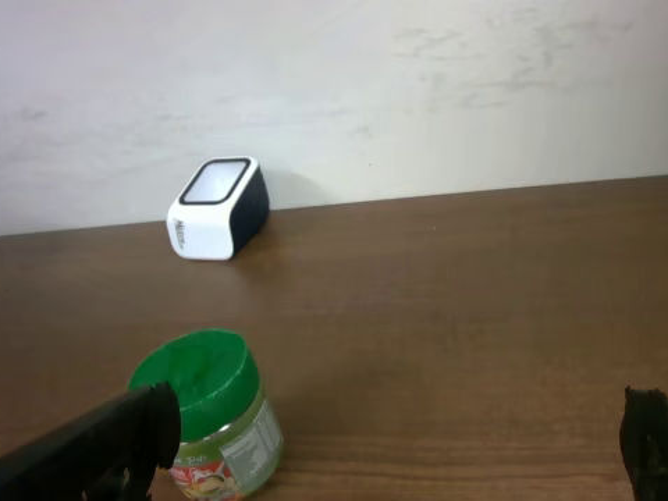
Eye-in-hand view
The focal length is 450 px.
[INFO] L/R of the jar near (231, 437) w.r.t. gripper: Left
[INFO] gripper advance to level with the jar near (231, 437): 106mm
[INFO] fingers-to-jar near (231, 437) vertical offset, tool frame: Down 122mm
